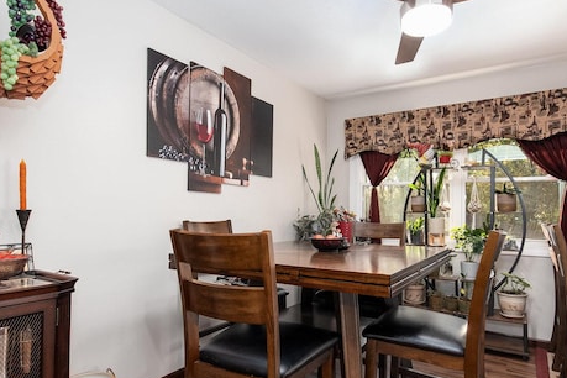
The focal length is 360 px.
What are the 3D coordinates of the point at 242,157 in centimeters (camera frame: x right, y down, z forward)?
(-34, -27, 314)

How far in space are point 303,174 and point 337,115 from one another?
3.03 ft

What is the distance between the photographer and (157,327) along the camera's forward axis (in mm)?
2380

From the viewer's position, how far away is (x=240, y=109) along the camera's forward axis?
3.11 meters

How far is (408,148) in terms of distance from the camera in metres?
3.75

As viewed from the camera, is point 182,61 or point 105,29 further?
point 182,61

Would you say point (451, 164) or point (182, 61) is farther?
point (451, 164)

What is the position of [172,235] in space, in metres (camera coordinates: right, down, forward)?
(-0.41, 0.17, 1.36)

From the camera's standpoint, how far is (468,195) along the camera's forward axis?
3518mm

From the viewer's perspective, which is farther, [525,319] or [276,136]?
[276,136]

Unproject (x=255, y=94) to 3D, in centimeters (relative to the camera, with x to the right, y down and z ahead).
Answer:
(-25, -85, 333)

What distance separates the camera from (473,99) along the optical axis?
3466 mm

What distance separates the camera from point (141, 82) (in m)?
2.35

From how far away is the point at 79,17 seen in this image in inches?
81.0

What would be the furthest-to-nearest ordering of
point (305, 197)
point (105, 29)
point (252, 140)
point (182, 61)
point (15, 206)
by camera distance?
1. point (305, 197)
2. point (252, 140)
3. point (182, 61)
4. point (105, 29)
5. point (15, 206)

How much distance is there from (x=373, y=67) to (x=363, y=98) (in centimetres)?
81

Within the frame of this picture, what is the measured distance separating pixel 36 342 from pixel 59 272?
0.38 m

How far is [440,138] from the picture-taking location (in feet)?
11.6

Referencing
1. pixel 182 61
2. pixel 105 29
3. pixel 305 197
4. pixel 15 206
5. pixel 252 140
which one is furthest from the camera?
pixel 305 197

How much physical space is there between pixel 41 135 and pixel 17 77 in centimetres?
44

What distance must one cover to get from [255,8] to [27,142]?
5.15ft

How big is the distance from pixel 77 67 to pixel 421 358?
2224 millimetres

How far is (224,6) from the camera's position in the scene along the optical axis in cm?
249
